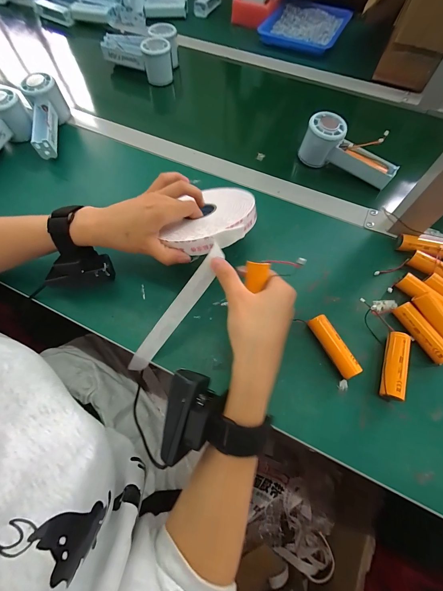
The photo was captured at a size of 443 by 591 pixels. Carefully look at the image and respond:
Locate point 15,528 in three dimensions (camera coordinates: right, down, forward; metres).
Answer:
(-0.113, 0.127, 0.143)

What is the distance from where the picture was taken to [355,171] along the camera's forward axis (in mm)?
421

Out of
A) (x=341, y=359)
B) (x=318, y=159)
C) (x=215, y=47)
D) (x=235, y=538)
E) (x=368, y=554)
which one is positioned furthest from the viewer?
(x=215, y=47)

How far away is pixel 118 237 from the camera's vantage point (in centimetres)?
27.9

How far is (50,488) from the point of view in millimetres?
168

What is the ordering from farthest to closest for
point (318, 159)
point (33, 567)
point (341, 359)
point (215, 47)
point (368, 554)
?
1. point (215, 47)
2. point (368, 554)
3. point (318, 159)
4. point (341, 359)
5. point (33, 567)

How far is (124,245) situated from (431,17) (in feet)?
2.345

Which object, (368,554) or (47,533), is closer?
(47,533)

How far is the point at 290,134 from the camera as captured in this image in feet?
3.422

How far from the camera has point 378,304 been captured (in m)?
0.334

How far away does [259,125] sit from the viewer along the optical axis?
3.505 feet

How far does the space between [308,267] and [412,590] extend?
777 millimetres

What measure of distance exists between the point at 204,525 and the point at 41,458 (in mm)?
137

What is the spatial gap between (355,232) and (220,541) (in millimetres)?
381

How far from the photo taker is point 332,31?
0.629m

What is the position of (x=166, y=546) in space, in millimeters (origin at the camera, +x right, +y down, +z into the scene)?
(-45, 205, 217)

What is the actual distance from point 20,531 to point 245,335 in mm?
178

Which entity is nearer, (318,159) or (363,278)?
(363,278)

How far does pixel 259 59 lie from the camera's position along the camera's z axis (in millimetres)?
579

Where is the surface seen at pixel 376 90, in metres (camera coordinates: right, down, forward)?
(0.319, -0.423, 0.542)

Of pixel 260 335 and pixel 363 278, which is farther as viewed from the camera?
pixel 363 278

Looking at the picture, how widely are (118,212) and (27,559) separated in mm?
266

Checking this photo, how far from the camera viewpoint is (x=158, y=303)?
35.5 centimetres
